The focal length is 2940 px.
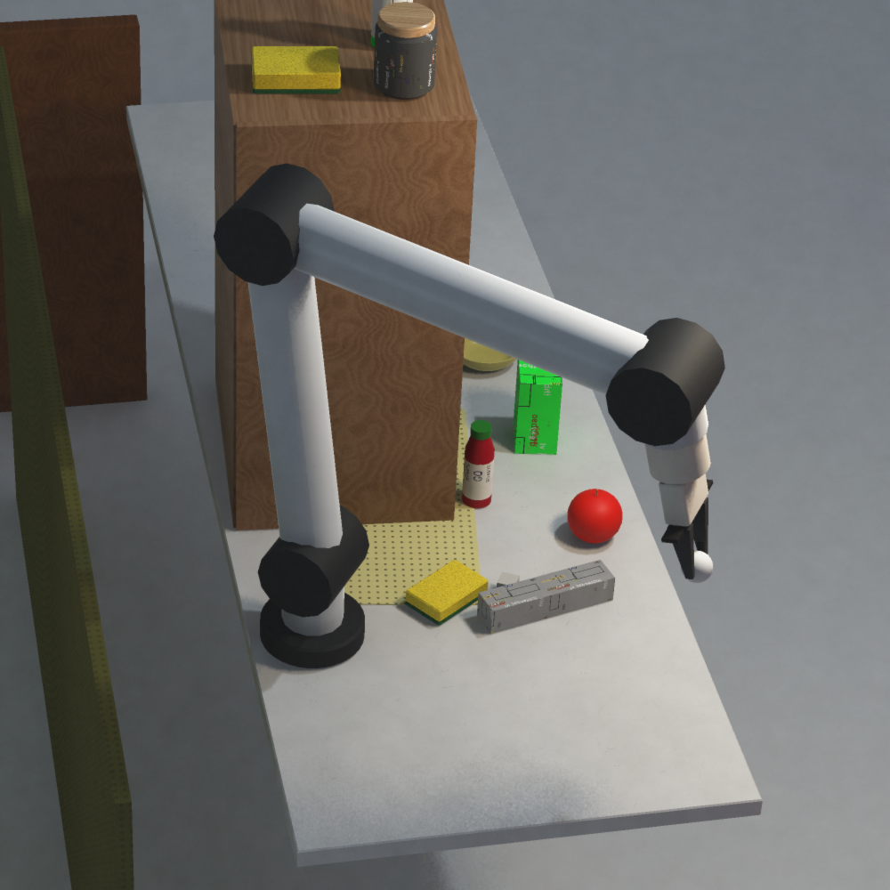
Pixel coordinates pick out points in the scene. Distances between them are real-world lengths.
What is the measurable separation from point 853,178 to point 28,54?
212.8 centimetres

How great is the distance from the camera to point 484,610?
157.12 inches

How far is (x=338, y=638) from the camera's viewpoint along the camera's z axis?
154.18 inches

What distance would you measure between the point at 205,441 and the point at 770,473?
67.43 inches

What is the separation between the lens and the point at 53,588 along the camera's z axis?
4.483 m

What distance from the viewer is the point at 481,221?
483.0cm

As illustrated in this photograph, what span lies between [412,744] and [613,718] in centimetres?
27.1

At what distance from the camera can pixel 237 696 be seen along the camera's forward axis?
5.126 m

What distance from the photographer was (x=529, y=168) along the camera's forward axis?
6588 mm

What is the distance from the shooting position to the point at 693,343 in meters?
3.466

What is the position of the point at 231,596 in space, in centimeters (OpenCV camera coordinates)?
(-38.7, 27.6, 534.3)

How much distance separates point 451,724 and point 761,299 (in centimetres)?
254.3

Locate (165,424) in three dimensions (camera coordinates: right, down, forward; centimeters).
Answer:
(-54.6, -4.1, 575.7)

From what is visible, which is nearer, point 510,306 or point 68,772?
point 510,306

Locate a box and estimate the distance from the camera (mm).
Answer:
(537,410), 4276 mm

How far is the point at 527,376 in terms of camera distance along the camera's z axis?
4.260 metres

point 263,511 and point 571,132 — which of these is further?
point 571,132

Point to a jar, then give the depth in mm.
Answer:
(405, 51), 3780 mm
